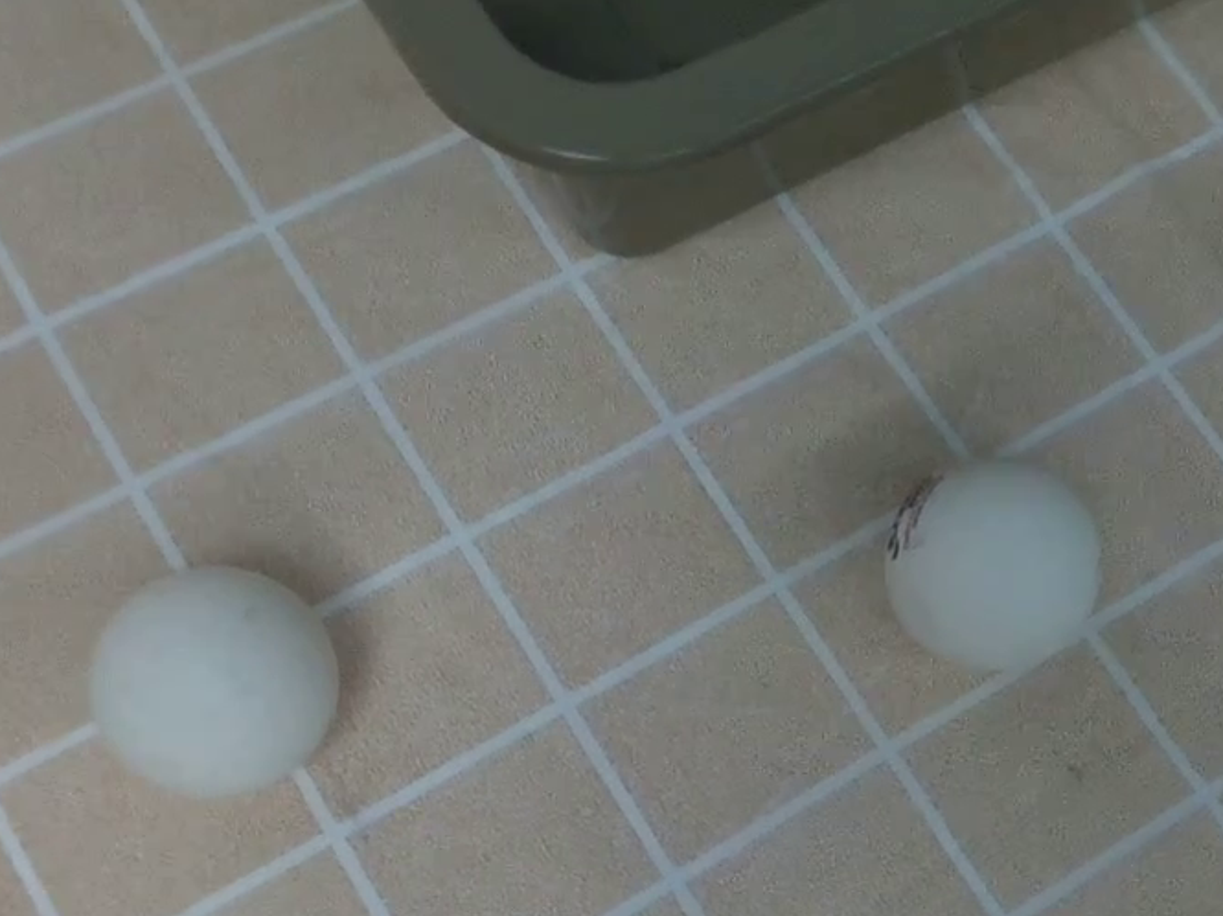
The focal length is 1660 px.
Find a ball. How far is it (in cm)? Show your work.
Position in the image: (217, 657)
Opposite edges: (214, 567), (214, 797)
Apparent size = 797 - 567 = 230 px
Physical size ≈ 3.8 cm
Depth = focal length · physical size / apparent size = 1660 · 3.8 / 230 = 27.4 cm
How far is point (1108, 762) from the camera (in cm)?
31.9
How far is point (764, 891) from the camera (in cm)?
30.4
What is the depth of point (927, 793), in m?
0.313
